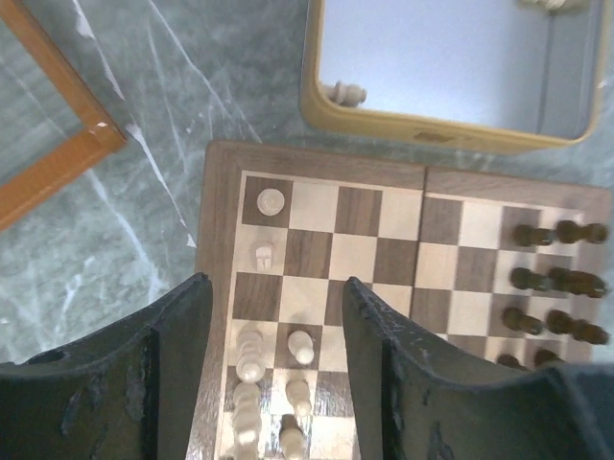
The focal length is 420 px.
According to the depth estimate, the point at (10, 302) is 26.6 centimeters from the camera.
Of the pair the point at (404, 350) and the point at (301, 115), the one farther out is the point at (301, 115).
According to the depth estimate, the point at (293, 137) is 29.1 centimeters from the camera.
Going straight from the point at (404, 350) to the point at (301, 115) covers 23.5 centimeters.
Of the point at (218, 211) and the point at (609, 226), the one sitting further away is the point at (609, 226).
